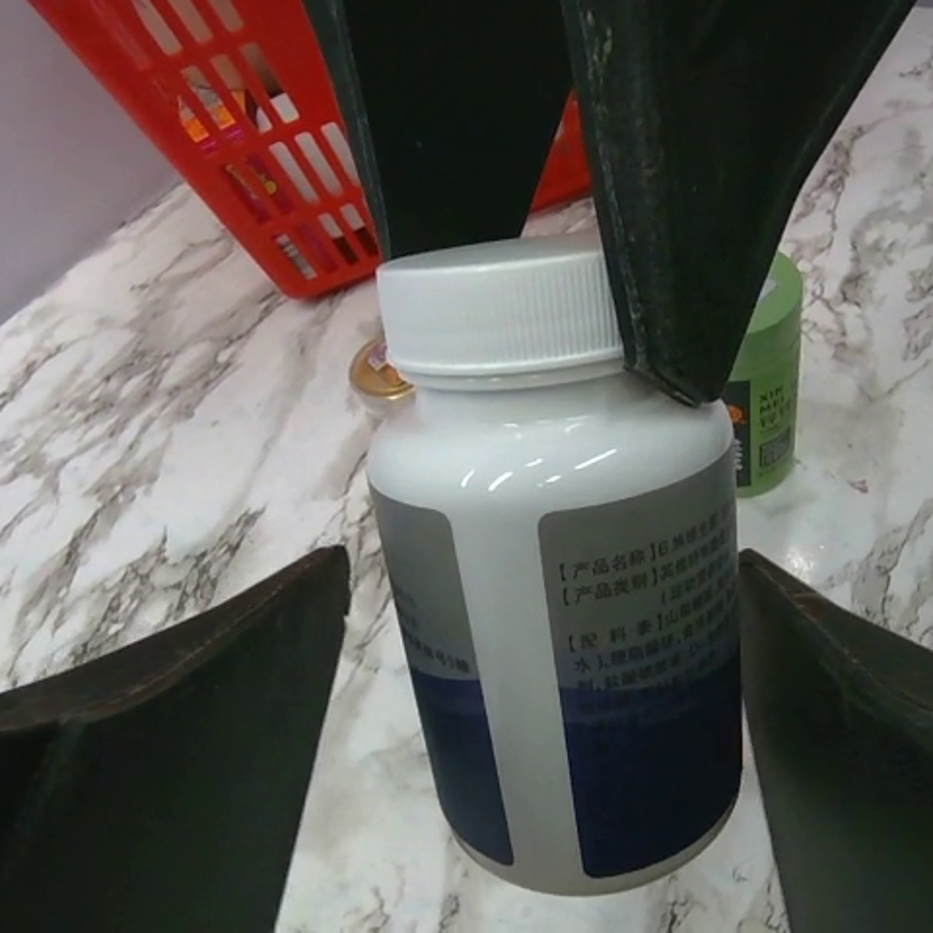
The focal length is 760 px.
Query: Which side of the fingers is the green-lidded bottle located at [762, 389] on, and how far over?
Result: 8.1cm to the right
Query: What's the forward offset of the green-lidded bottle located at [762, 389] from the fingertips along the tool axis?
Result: Approximately 13.0cm
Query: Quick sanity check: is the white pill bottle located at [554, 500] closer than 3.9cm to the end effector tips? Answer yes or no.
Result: No
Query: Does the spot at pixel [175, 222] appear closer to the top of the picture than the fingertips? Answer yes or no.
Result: Yes
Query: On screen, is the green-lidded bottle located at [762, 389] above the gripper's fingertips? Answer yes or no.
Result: Yes
